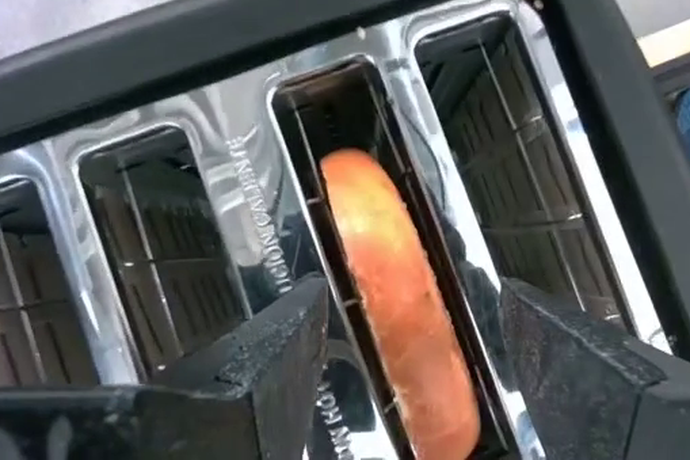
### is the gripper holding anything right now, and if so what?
no, its jaws are open

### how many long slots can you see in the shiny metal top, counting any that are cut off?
there are four slots in view.

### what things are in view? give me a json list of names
["toaster", "bagel", "gripper jaws"]

